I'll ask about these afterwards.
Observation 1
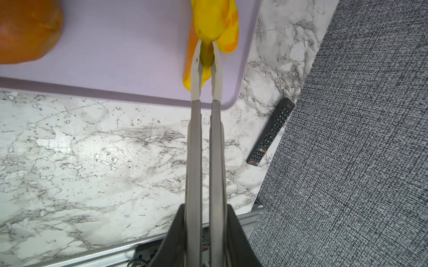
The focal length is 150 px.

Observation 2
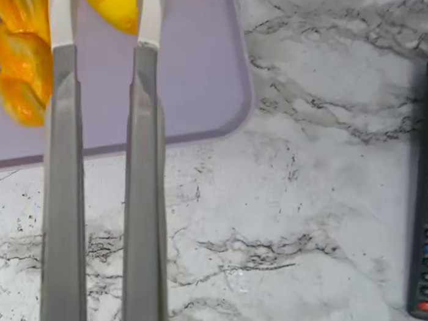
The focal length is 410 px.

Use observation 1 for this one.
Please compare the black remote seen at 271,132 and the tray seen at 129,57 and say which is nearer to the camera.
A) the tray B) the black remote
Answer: A) the tray
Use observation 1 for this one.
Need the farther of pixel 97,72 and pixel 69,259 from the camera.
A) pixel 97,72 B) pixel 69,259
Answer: B) pixel 69,259
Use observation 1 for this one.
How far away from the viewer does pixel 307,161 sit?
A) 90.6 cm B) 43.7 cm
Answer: B) 43.7 cm
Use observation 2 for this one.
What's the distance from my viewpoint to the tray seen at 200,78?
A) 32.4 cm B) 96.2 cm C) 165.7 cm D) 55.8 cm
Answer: A) 32.4 cm
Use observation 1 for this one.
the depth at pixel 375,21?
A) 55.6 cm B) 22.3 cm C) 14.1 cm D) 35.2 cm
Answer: D) 35.2 cm
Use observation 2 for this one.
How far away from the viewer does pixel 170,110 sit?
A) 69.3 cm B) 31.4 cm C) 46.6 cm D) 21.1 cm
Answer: B) 31.4 cm
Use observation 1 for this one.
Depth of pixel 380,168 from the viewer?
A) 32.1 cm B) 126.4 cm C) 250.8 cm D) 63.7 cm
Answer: A) 32.1 cm
